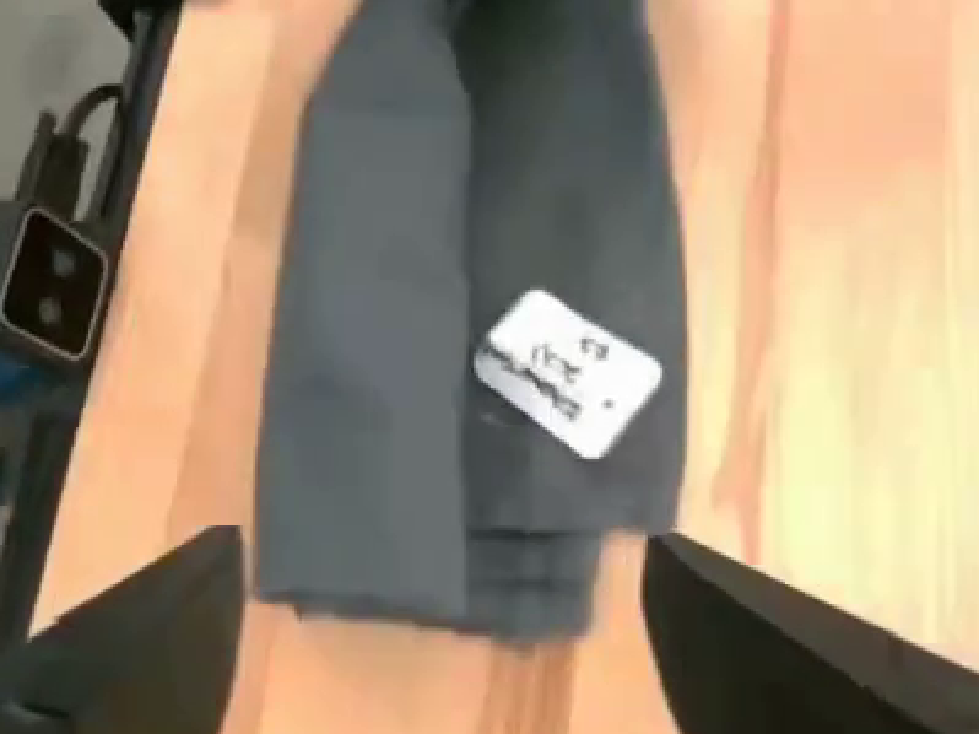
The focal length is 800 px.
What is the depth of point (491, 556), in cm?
24.5
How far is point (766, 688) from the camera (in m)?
0.08
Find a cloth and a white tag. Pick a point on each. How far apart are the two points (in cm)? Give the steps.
Cloth: at (484, 175), depth ≈ 27.0 cm
White tag: at (572, 371), depth ≈ 24.5 cm
Gap in the image plane ≈ 7.2 cm
Depth gap = 27.0 - 24.5 = 2.5 cm
Straight-line distance = √(gap in the image plane² + depth gap²) = √(7.2² + 2.5²) = 7.6 cm
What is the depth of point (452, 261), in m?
0.24
